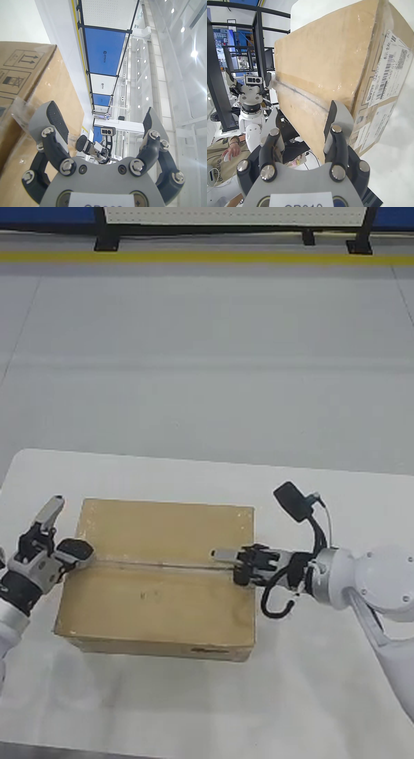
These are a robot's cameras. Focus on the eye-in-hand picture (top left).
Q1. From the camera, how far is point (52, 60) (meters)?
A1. It's about 0.13 m away.

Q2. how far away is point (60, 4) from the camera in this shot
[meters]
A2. About 1.22 m from the camera.

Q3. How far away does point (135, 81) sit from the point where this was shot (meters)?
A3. Maybe 8.66 m.

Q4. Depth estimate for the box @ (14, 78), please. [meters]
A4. 0.11 m, roughly.

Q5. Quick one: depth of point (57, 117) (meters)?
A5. Point (57, 117) sits about 0.10 m away.

